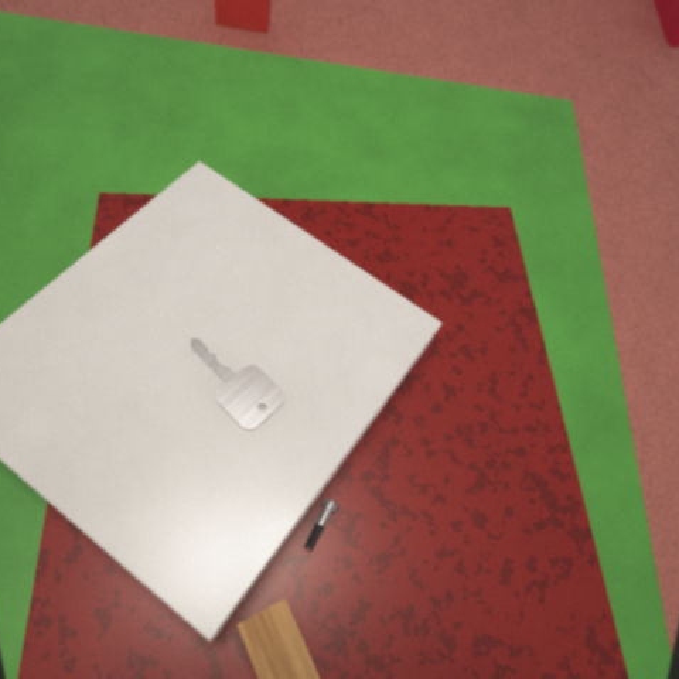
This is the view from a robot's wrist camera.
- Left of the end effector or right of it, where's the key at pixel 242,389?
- Left
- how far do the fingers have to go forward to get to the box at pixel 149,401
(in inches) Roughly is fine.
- 6 inches
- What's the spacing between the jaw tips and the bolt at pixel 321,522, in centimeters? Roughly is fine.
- 18 centimeters
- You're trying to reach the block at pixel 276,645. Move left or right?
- Left
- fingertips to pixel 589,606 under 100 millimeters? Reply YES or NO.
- NO
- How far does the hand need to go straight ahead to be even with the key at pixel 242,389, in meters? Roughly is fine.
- 0.17 meters
